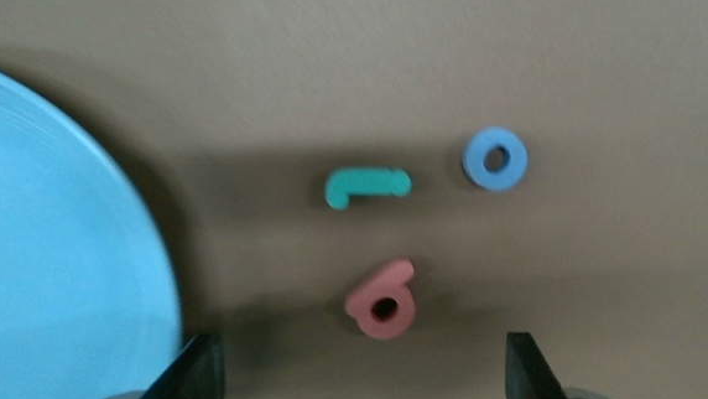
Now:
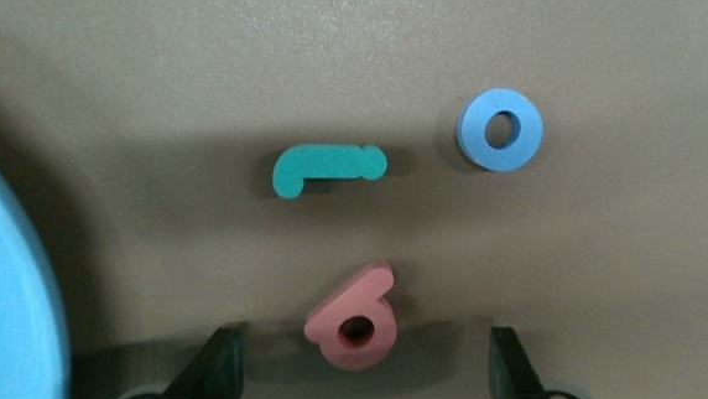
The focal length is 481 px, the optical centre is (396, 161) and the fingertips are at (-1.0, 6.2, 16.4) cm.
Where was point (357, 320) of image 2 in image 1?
[385, 301]
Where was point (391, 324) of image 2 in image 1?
[411, 304]
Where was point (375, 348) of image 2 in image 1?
[399, 322]
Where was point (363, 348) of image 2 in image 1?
[389, 322]
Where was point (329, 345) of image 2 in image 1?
[364, 319]
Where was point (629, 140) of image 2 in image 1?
[593, 167]
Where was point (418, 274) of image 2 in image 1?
[433, 265]
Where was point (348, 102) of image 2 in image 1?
[380, 131]
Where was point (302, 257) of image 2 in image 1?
[344, 251]
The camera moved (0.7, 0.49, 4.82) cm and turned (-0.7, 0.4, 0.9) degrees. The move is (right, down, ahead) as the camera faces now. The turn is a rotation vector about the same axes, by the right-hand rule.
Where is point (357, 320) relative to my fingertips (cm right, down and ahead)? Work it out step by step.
Same point in image 1: (385, 301)
Lens distortion: small
Corrected for the turn = (385, 301) rotated by (0.7, -0.4, -0.9) degrees = (384, 295)
Parallax in x = 384 - 357 = 27 px
Pixels from centre = 384 - 396 = -12 px
Depth = (focal length * move right - pixels from centre * move ahead) / parallax = (481 * 0.7 - (-12) * 4.82) / 27 = (336.7 - (-57.84)) / 27 = 394.54 / 27 = 14.6 cm
Right of the camera = (x - centre x) * depth / focal length = (357 - 396) * 14.6 / 481 = -1.2 cm
Down from the camera = (y - centre y) * depth / focal length = (320 - 161) * 14.6 / 481 = 4.8 cm
Offset = (right, down, depth) - fingertips = (-1.2, 4.8, 14.6) - (-1.0, 6.2, 16.4) = (-0.2, -1.4, -1.8) cm
Between the fingers? maybe
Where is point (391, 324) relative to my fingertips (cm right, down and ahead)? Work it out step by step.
Same point in image 1: (411, 304)
Lens distortion: small
Corrected for the turn = (411, 304) rotated by (0.7, -0.4, -0.9) degrees = (410, 297)
Parallax in y = 297 - 324 = -27 px
Pixels from centre = 297 - 161 = 136 px
Depth = (focal length * move down - pixels from centre * move ahead) / parallax = (481 * 0.49 - 136 * 4.82) / (-27) = (235.69 - 655.52) / (-27) = -419.83 / (-27) = 15.5 cm
Right of the camera = (x - centre x) * depth / focal length = (391 - 396) * 15.5 / 481 = -0.2 cm
Down from the camera = (y - centre y) * depth / focal length = (324 - 161) * 15.5 / 481 = 5.3 cm
Offset = (right, down, depth) - fingertips = (-0.2, 5.3, 15.5) - (-1.0, 6.2, 16.4) = (0.8, -0.9, -0.9) cm
Between the fingers? yes
